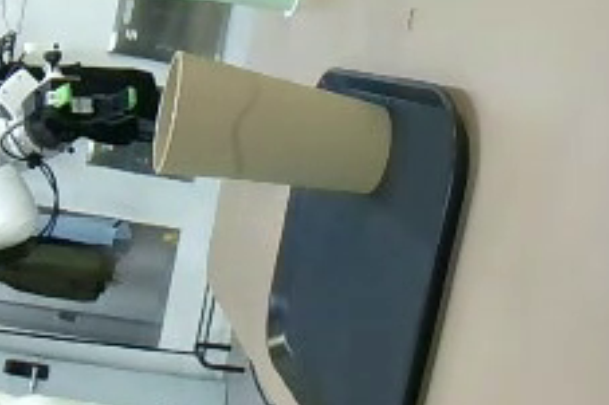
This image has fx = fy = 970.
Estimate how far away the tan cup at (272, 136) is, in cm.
66.6
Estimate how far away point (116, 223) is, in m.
4.486
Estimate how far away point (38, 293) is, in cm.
435.1
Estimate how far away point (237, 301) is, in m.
1.083
